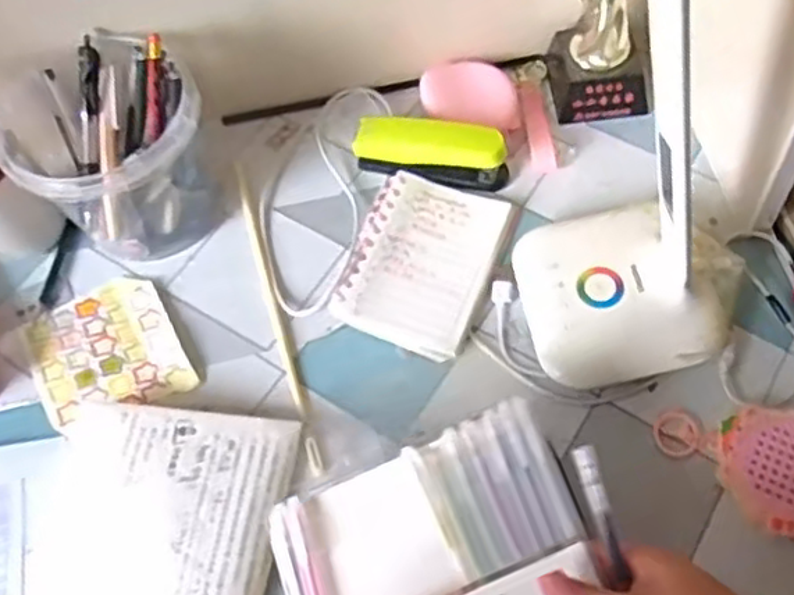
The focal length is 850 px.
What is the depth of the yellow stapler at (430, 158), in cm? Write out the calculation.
Edges: (352, 142), (508, 166)
Real size: about 12.7 cm
Apparent size = sqrt((508 - 352)^2 + (166 - 142)^2) = 158 px
Distance from the camera = focal length * real size / apparent size = 850 * 12.7 / 158 = 68.3 cm
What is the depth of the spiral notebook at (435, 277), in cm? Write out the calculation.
Edges: (453, 189), (389, 343)
Real size: about 12.8 cm
Apparent size = sqrt((453 - 389)^2 + (343 - 189)^2) = 167 px
Distance from the camera = focal length * real size / apparent size = 850 * 12.8 / 167 = 65.1 cm
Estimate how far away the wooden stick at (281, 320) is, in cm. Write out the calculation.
Edges: (239, 163), (319, 477)
Real size: about 24.4 cm
Apparent size = sqrt((319 - 239)^2 + (477 - 163)^2) = 324 px
Distance from the camera = focal length * real size / apparent size = 850 * 24.4 / 324 = 64.0 cm
